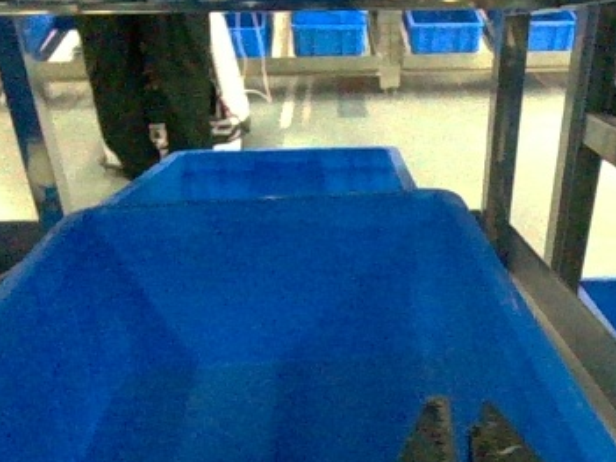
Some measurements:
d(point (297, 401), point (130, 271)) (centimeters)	18.8
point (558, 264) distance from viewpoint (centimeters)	102.9
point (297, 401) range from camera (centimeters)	62.6
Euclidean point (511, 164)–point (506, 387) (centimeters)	71.6
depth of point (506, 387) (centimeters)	39.5
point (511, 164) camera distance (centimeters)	105.6
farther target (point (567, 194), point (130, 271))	point (567, 194)
